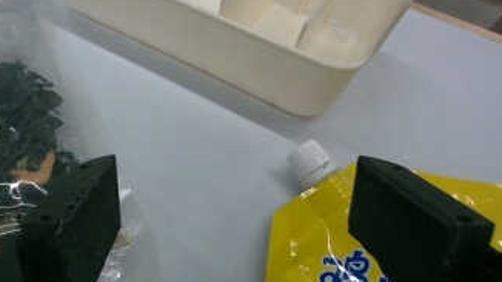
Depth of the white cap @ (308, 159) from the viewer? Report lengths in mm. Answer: 171 mm
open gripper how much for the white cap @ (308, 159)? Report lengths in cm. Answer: 1.9 cm
